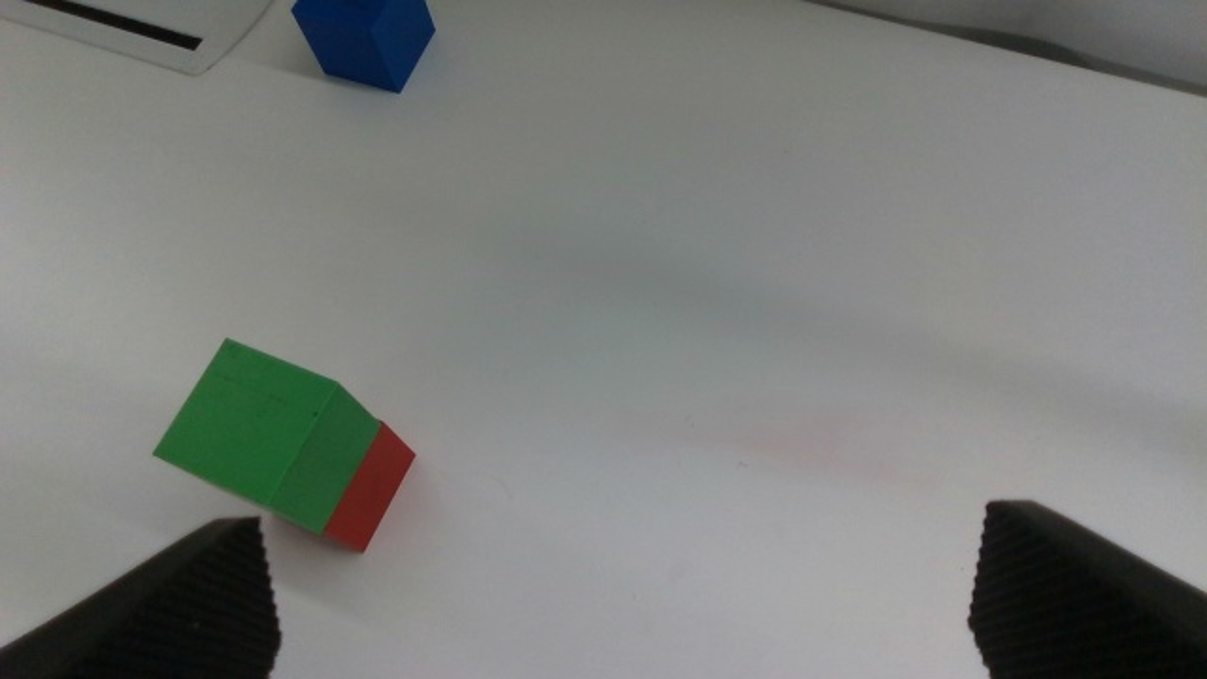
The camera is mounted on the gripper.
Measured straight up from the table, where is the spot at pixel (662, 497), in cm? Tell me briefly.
It's 0.0cm up.
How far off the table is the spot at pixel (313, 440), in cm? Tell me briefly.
It's 9.8cm up.
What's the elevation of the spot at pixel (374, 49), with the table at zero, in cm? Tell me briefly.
Its height is 3.6cm.
